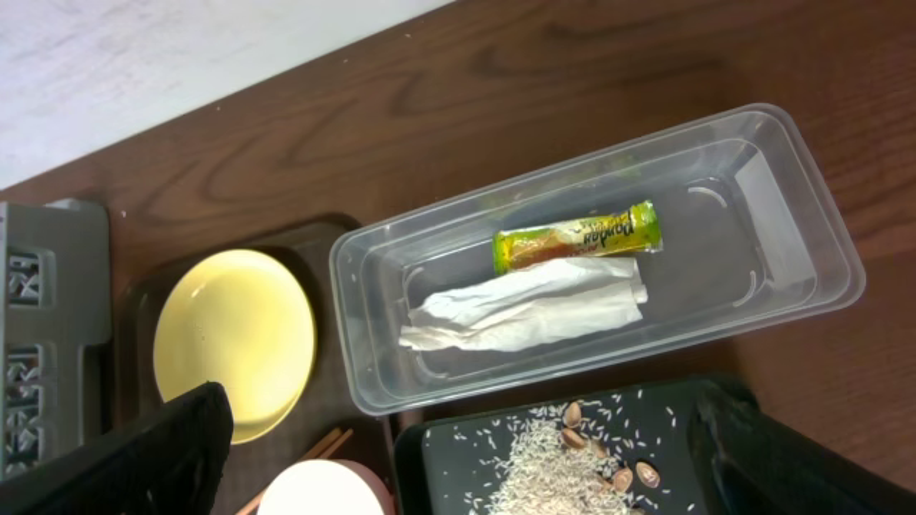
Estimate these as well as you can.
how wide the white napkin is?
About 60 mm
Let me know the depth of the yellow-green wrapper.
About 364 mm
I need the length of the white napkin.
About 195 mm
what is distance between the yellow plate at (x=236, y=326) and the yellow-green wrapper at (x=624, y=231)
About 383 mm
